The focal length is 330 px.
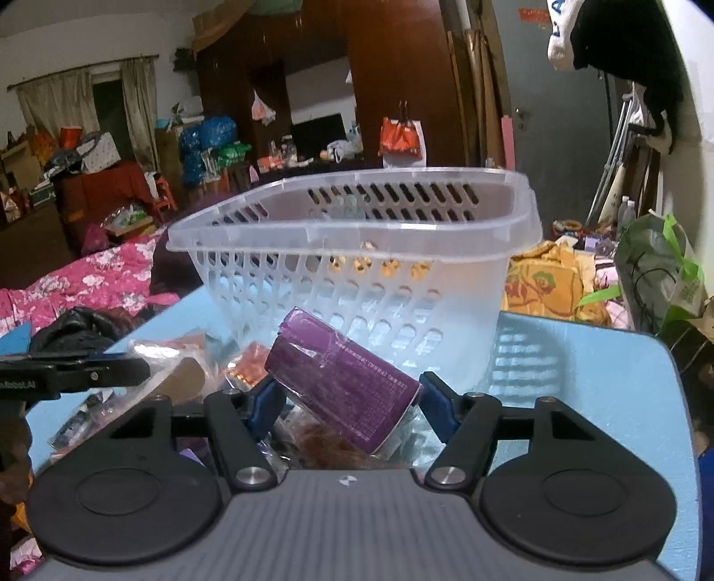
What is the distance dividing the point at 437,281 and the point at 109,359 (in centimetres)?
19.8

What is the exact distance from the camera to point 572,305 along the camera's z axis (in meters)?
0.630

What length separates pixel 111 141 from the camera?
2203 millimetres

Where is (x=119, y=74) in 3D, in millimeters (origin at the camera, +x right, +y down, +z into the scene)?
(-2531, -2428, 2261)

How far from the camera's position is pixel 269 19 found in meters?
2.035

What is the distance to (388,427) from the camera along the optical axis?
0.111 metres

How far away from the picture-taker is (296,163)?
274.3cm

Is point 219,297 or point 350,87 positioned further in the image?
point 350,87

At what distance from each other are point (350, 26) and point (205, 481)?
105.70 inches

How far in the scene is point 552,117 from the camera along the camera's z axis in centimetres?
172.9

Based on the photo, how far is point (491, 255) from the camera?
0.139 m

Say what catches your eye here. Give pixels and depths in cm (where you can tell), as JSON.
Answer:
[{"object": "orange-red packet", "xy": [250, 362]}, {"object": "brown wardrobe", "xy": [379, 80], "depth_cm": 196.5}, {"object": "purple box", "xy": [343, 384], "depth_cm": 11.9}]

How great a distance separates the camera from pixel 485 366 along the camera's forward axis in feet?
0.726

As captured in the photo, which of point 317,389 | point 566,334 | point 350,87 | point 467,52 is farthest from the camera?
point 350,87

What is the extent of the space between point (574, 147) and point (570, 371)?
2.322 metres

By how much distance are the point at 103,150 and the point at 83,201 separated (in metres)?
0.522

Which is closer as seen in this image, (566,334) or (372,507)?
(372,507)

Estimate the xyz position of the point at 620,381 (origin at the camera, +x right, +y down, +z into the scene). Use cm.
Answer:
(20.4, 6.1, 19.0)
